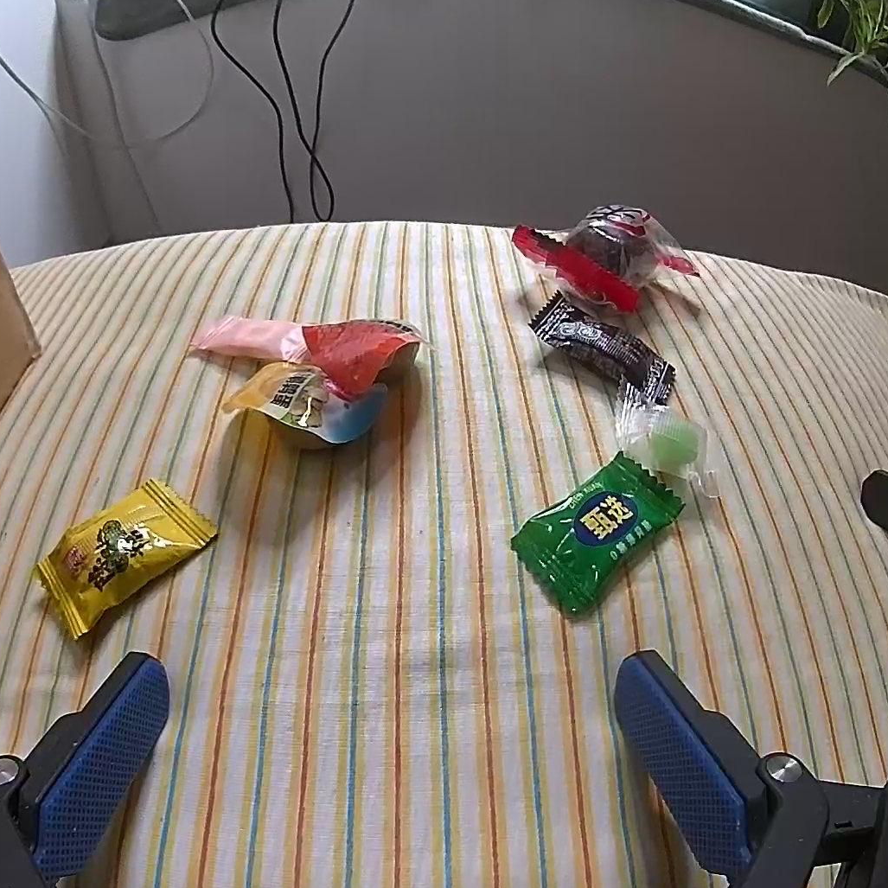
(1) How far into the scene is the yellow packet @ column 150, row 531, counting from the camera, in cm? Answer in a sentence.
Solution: In camera coordinates, the yellow packet @ column 150, row 531 has a depth of 12 cm.
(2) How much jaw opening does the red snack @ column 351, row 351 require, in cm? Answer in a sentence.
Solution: The width of the red snack @ column 351, row 351 is 3 cm.
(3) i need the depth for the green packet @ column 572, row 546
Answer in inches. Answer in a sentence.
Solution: Measured from the camera, the green packet @ column 572, row 546 is 5 in away.
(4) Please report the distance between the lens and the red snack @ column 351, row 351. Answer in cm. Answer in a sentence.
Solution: From where the picture was taken, the red snack @ column 351, row 351 is about 14 cm away.
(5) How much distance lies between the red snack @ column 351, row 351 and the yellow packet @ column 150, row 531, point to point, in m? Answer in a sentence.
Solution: A string stretched from the red snack @ column 351, row 351 to the yellow packet @ column 150, row 531 would measure 0.07 m.
